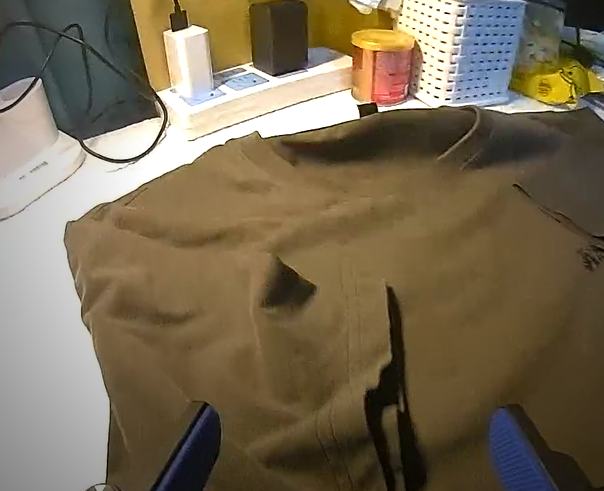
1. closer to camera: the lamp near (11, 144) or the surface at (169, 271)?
The surface at (169, 271)
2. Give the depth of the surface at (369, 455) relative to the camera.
5.8 inches
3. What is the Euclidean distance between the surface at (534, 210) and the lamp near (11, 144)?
16.0 inches
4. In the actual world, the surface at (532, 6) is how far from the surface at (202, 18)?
12.1 inches
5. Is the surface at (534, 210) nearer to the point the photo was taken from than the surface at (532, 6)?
Yes
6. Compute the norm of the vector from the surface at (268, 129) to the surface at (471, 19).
7.7 inches
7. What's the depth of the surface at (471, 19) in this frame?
12.1 inches
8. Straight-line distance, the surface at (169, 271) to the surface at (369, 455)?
5.4 inches
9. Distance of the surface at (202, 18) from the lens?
13.3 inches
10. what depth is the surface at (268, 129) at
13.8 inches
